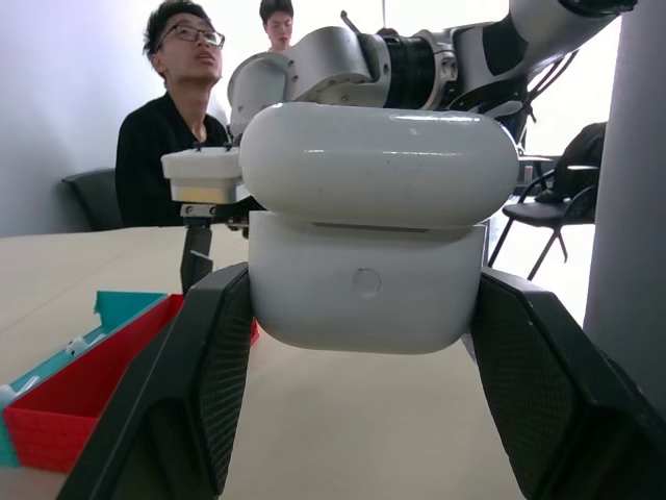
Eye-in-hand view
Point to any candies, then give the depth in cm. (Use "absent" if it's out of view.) absent
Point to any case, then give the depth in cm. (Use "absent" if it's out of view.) column 366, row 271, 8 cm
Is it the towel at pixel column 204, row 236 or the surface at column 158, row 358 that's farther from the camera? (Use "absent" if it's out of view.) absent
